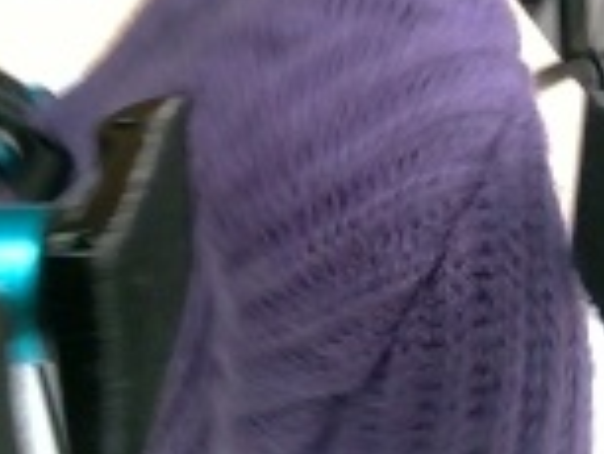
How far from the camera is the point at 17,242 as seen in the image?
81 millimetres

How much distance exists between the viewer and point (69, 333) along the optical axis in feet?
0.262

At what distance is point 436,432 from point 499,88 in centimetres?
5.1

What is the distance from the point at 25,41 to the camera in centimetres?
43.6

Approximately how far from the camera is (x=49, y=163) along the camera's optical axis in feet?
0.863

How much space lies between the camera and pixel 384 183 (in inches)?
4.95

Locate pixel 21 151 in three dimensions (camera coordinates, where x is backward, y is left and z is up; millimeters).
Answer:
(-262, 86, 23)

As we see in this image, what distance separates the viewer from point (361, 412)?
13.0 centimetres

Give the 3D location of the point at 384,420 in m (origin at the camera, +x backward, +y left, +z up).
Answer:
(-0.129, -0.012, -0.028)

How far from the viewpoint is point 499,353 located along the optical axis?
12.5cm

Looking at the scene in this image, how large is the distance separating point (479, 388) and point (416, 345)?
1.1 cm

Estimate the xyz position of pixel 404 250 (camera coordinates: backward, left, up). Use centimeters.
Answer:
(-12.5, -1.5, -0.3)

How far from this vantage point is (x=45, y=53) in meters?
0.435

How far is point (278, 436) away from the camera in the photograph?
137 millimetres
